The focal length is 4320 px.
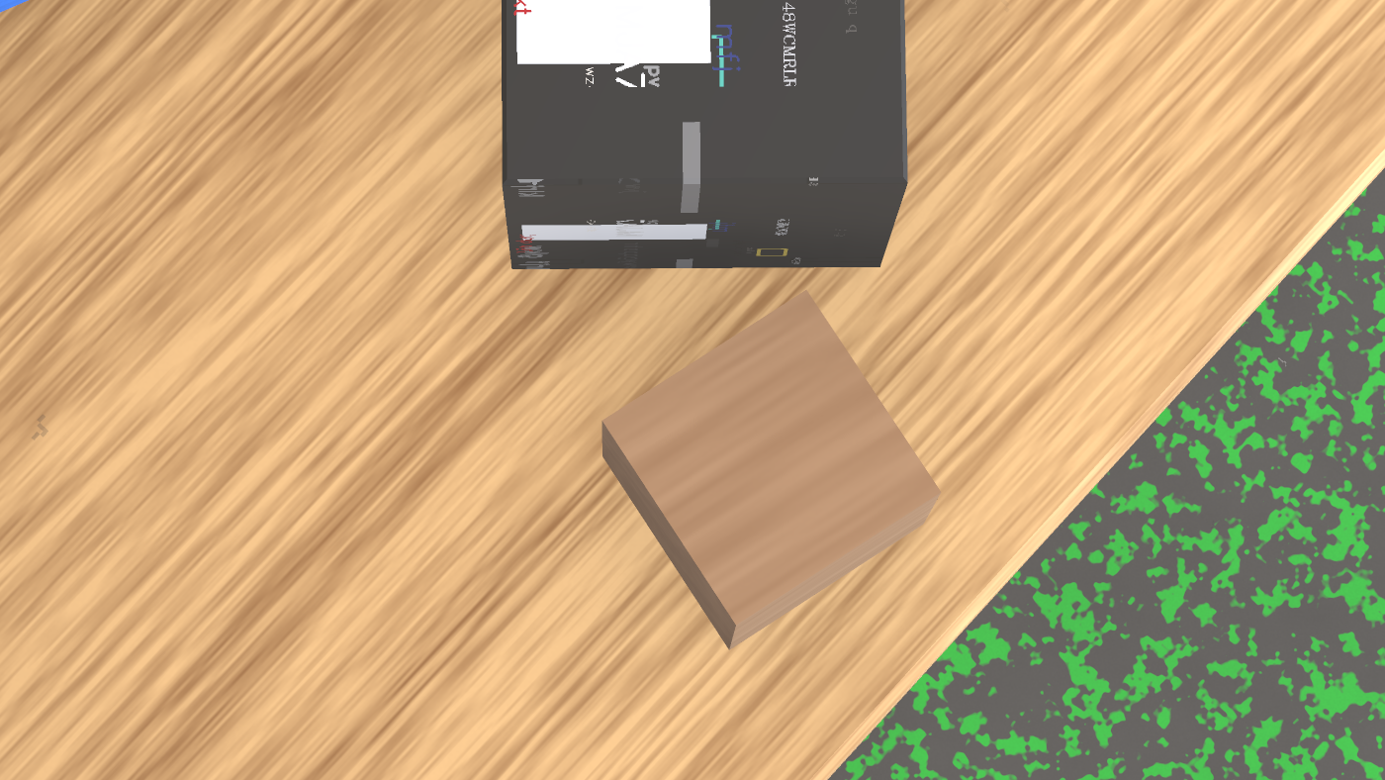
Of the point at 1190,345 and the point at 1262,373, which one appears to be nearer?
the point at 1190,345

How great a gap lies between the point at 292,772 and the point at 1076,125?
0.595 ft

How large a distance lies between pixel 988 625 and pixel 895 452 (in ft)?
2.223

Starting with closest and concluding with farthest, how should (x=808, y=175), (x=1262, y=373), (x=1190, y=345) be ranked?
1. (x=808, y=175)
2. (x=1190, y=345)
3. (x=1262, y=373)

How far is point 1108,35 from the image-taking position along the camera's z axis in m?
0.778

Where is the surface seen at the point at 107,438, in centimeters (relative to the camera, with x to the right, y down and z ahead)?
(-10.3, 0.9, 76.3)

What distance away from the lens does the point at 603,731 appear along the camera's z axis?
756 millimetres

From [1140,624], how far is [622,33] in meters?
0.725

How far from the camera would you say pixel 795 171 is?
0.698m

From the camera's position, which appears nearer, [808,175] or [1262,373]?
[808,175]

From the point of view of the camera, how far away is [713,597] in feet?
2.382

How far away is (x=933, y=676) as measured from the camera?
4.568 feet

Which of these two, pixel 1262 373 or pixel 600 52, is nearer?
pixel 600 52

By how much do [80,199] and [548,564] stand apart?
0.349 feet

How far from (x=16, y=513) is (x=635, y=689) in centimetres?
11.3

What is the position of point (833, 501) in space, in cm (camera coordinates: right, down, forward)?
(2.4, 1.9, 72.2)

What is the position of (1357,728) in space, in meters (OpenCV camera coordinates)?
(0.215, 0.109, 1.392)

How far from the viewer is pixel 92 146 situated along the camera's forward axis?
77.1cm

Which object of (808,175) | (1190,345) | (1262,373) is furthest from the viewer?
(1262,373)

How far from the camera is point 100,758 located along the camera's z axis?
754 mm

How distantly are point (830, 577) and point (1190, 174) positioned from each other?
0.330ft

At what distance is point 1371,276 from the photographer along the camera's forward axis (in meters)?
1.416

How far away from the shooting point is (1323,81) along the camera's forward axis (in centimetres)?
77.8
